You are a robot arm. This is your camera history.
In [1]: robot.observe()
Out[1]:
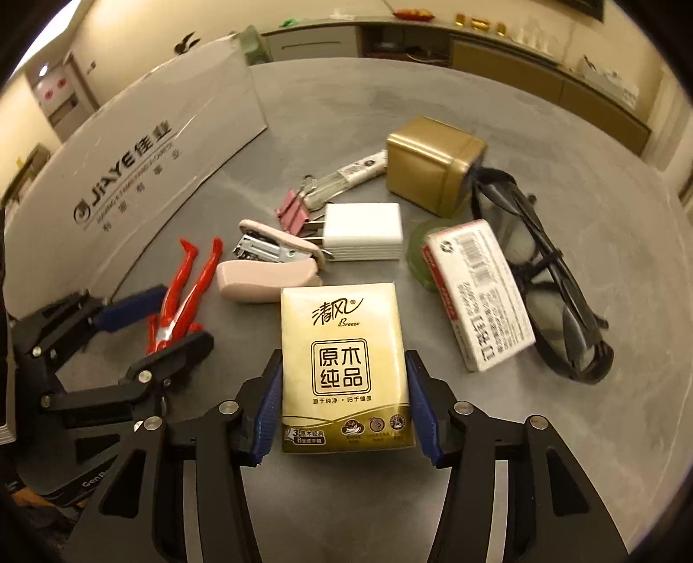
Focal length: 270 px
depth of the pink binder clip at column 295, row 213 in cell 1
Roughly 15.3 cm.

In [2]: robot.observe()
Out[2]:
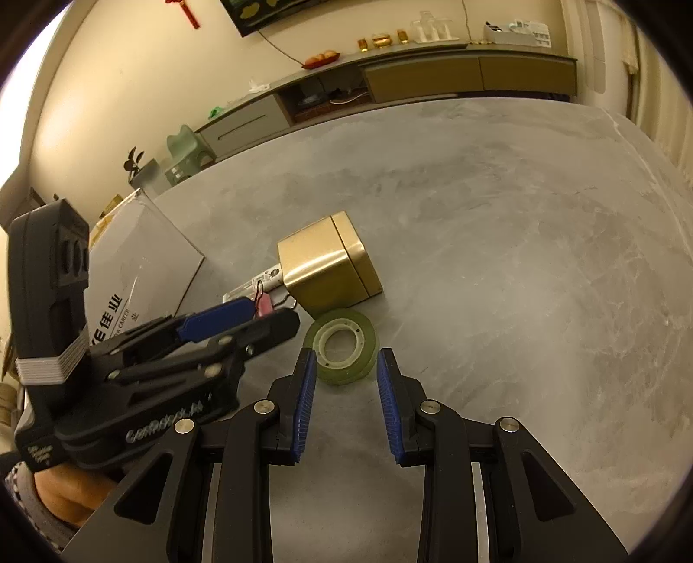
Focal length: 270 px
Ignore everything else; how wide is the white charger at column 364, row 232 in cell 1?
Approximately 4.0 cm.

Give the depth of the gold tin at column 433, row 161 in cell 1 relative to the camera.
It's roughly 11.9 cm from the lens.

